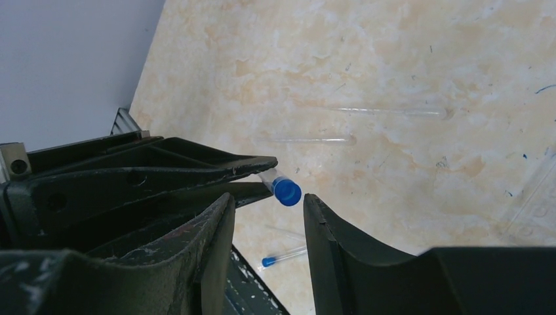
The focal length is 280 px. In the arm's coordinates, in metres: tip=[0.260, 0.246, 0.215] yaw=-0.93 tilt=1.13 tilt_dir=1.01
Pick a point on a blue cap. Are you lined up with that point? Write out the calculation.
Blue cap: at (286, 191)
Going straight down, the gripper lands at: (386, 198)
Error right in the image ≈ 0.009 m (measured in the arm's xy plane; from this camera angle, the point appears left of the landing spot)
Error up in the image ≈ 0.003 m
Image right, in the arm's axes = (cos(yaw), sin(yaw)) = (cos(-0.93), sin(-0.93)) = (0.598, -0.802)
Image up, in the arm's axes = (-sin(yaw), cos(yaw)) = (0.802, 0.598)
Move = error right * image right + error up * image up = 0.009 * (0.598, -0.802) + 0.003 * (0.802, 0.598) = (0.008, -0.005) m
New position = tip + move = (0.260, 0.246) + (0.008, -0.005) = (0.268, 0.241) m
Distance to move = sqrt(0.008^2 + (-0.005)^2) = 0.009 m
Lined up (within 0.02 m)? 0.009 < 0.02, so yes
